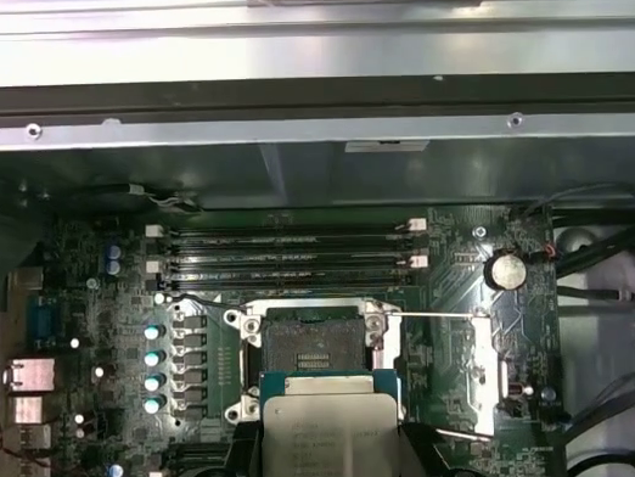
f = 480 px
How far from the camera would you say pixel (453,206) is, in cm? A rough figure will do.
About 29 centimeters.

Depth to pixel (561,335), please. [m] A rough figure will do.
About 0.29 meters.

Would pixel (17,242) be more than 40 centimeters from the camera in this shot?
Nope.

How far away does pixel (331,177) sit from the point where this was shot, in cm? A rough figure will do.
About 22 centimeters.

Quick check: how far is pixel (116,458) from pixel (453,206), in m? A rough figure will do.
About 0.24 meters.

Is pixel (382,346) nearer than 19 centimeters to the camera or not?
Nope.

